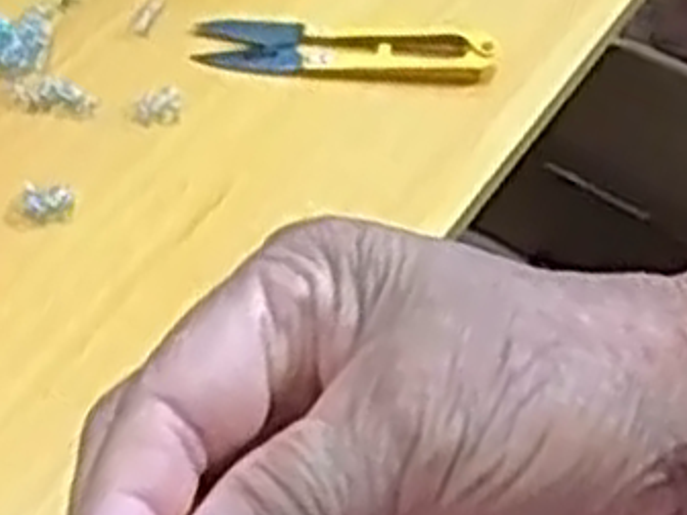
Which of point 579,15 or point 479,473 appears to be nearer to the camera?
point 479,473

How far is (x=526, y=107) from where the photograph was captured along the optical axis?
20.67 inches

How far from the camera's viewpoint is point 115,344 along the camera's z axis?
0.455 metres

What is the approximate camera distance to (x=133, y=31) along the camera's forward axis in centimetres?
52.6

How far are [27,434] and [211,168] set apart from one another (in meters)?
0.116

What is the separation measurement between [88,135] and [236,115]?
0.169 feet

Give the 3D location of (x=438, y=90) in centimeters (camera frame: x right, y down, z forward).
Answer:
(3.4, -5.9, 52.3)

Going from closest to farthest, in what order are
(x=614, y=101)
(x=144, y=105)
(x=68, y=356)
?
(x=68, y=356) → (x=144, y=105) → (x=614, y=101)

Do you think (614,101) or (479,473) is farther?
(614,101)

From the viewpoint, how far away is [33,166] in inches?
19.16

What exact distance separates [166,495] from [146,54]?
283mm

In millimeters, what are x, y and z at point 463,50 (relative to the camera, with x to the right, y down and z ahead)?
(43, -74, 528)

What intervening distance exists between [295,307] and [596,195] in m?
0.756

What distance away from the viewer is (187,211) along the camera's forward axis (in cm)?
48.9

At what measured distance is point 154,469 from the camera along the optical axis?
0.265m

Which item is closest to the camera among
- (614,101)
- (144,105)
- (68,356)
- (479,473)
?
(479,473)

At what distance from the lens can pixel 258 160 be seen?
502mm

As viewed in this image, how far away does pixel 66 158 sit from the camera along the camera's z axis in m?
0.491

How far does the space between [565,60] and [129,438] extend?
1.007ft

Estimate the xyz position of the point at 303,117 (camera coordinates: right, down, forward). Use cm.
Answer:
(-1.4, -4.9, 51.5)

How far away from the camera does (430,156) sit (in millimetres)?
515

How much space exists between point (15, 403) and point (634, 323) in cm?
22.1

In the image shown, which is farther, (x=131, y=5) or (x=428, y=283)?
(x=131, y=5)
